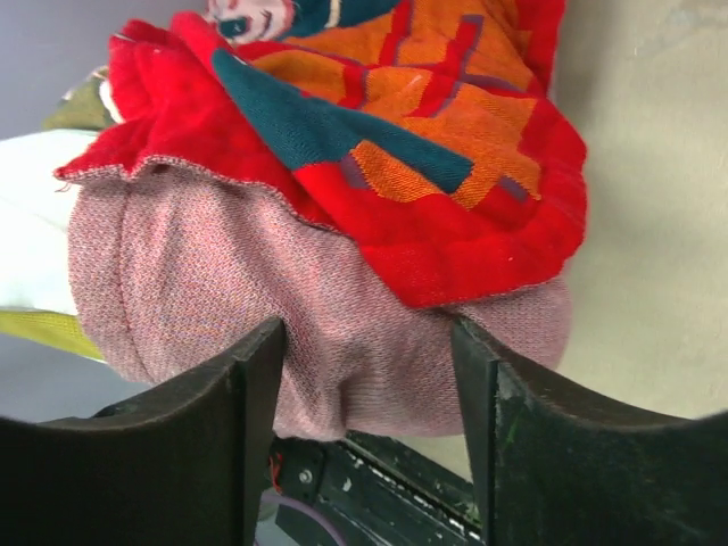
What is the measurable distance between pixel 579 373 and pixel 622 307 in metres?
0.060

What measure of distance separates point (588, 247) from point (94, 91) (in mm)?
339

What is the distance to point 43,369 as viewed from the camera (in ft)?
1.952

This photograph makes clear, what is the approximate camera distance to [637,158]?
326mm

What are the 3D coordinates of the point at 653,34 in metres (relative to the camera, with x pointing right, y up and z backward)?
(0.207, 0.179, -0.324)

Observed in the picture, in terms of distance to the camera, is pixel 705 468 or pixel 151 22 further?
pixel 151 22

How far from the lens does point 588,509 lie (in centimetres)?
6.1

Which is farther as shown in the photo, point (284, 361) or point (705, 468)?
point (284, 361)

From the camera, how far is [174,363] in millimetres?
147

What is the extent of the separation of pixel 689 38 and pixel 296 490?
0.545 metres

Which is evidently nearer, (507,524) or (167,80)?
(507,524)

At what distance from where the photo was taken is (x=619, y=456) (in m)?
0.050

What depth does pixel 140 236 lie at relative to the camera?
0.467 feet

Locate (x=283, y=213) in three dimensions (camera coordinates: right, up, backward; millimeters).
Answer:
(-29, 22, -148)

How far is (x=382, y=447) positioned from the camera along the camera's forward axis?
0.448 m

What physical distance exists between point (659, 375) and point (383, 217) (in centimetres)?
27.4

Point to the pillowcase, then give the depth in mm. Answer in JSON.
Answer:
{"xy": [229, 262], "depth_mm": 141}

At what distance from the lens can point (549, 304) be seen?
6.09 inches
